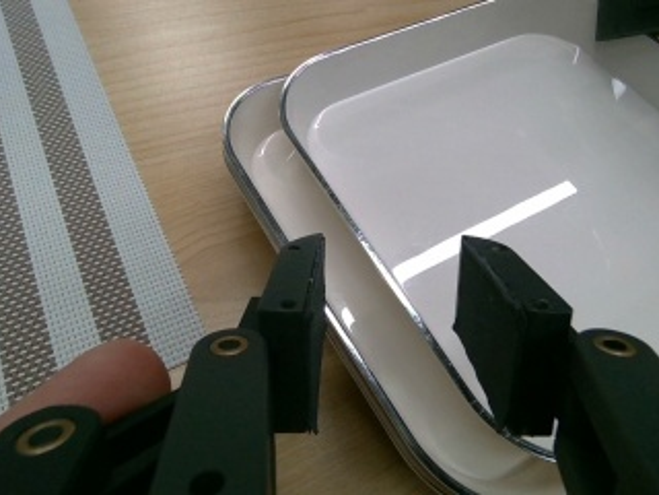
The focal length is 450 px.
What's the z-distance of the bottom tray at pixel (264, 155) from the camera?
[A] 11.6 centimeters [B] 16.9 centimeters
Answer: [B]
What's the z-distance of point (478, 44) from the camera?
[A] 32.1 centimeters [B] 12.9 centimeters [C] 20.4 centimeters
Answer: [C]
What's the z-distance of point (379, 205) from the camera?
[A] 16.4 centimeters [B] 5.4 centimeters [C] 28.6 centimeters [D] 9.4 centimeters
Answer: [A]
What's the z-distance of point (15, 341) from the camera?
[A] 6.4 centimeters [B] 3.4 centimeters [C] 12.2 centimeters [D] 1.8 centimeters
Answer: [C]
